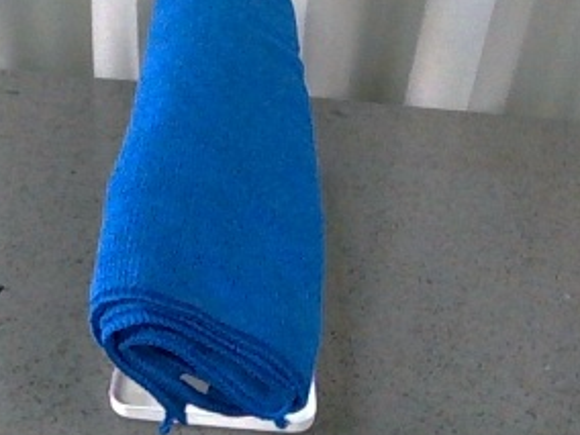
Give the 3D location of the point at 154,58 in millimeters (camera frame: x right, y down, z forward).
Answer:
(-73, -85, 428)

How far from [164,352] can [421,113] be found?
468 millimetres

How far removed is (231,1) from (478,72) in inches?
13.13

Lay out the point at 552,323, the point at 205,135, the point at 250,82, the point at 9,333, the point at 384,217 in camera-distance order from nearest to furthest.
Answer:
the point at 205,135 → the point at 250,82 → the point at 9,333 → the point at 552,323 → the point at 384,217

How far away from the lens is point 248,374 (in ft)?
1.099

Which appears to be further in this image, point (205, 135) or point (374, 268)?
point (374, 268)

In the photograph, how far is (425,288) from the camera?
1.796 feet

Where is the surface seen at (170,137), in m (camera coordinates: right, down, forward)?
(-0.055, -0.037, 0.370)

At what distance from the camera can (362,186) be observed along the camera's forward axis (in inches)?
25.02

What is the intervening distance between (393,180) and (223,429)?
279 millimetres

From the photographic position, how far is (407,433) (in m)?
0.449

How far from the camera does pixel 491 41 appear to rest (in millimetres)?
711

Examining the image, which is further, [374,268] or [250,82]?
[374,268]

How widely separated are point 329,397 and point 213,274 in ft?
0.531

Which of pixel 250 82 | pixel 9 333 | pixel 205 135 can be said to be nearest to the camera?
pixel 205 135

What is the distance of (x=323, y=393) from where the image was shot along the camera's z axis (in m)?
0.466

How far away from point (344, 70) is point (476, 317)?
0.295m

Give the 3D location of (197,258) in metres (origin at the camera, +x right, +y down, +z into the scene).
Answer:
(-0.038, 0.016, 0.330)

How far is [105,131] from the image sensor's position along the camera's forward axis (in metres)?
0.664

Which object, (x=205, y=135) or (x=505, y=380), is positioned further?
(x=505, y=380)

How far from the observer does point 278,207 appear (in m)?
0.378

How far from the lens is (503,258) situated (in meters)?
0.582

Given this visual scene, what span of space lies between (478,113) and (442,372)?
1.095ft
